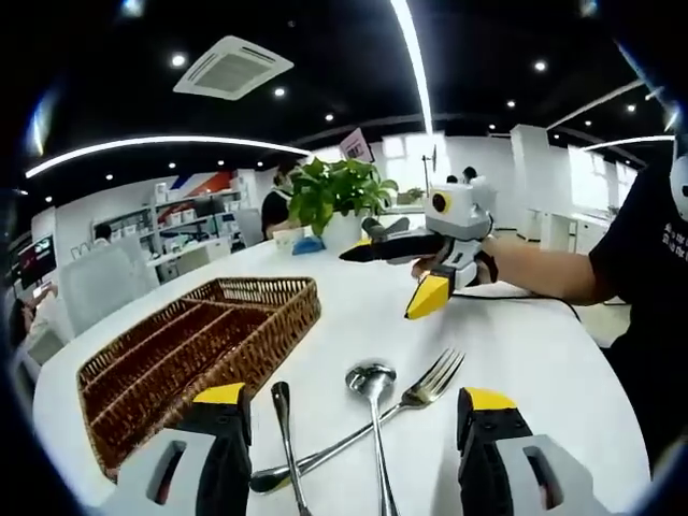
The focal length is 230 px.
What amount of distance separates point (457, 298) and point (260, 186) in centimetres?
546.1

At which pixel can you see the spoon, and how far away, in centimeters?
(369, 378), 18.5 centimeters

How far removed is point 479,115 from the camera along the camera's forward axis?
2844mm

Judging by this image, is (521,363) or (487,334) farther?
(487,334)

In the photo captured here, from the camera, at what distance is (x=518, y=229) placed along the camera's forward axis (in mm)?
3449

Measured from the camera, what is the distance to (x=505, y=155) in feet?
11.007

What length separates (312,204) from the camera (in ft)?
2.137

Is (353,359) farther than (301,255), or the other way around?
(301,255)

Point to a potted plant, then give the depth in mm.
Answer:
(339, 194), 640 mm

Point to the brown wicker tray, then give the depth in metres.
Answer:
(182, 355), 0.182 metres

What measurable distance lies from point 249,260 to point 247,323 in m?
0.603

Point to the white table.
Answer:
[559, 366]

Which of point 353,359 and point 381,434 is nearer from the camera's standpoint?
point 381,434

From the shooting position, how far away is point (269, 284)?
1.166 ft

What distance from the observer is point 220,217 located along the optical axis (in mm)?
3227

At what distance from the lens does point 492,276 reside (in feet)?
0.836

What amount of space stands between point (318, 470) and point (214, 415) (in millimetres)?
92

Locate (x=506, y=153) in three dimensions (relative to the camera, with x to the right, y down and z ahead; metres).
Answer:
(3.054, -2.534, 3.330)

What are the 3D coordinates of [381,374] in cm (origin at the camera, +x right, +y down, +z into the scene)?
(2.2, 8.6, 18.8)

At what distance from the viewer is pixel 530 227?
2.829m

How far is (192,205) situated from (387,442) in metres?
4.281
